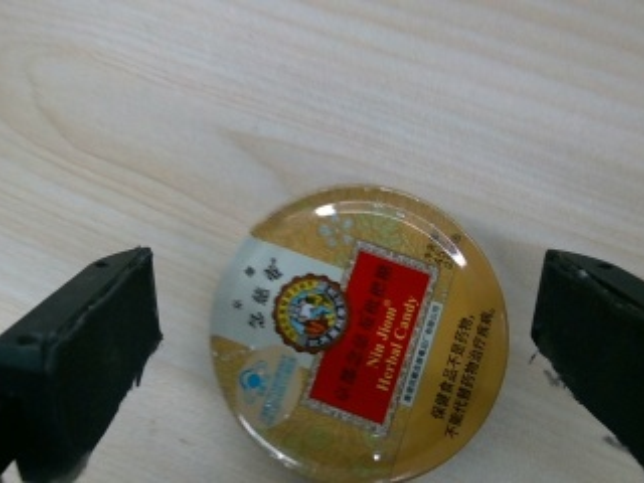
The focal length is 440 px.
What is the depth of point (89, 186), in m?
0.133
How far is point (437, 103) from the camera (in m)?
0.136
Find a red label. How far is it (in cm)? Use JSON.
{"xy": [359, 367], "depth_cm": 10.1}
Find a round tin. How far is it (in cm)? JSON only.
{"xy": [359, 337], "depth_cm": 10.2}
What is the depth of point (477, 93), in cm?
13.6
